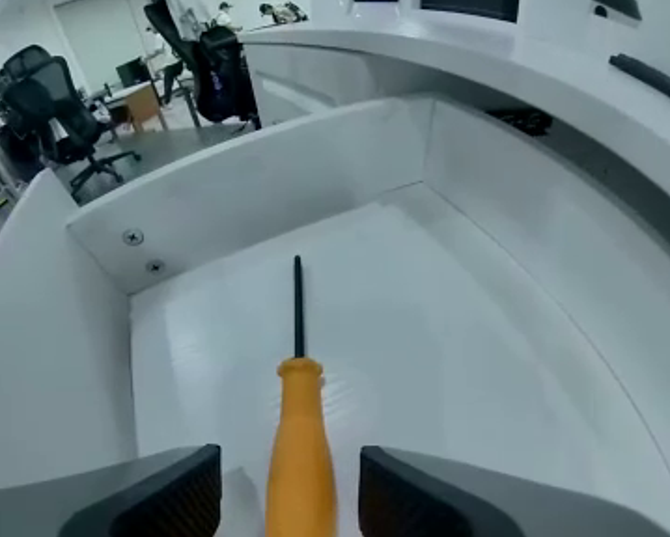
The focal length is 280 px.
the white drawer located at (x=501, y=368) camera range - 0.134 m
the point at (x=208, y=142) camera range - 2.053 m
the point at (x=351, y=418) camera range - 0.120 m
the point at (x=185, y=358) camera range - 0.139 m
the point at (x=251, y=168) camera range - 0.172 m
the point at (x=77, y=288) camera range - 0.118 m
measured depth of the point at (x=521, y=235) - 0.172 m
point-to-point distance the point at (x=521, y=235)–the point at (x=251, y=168) - 0.179 m
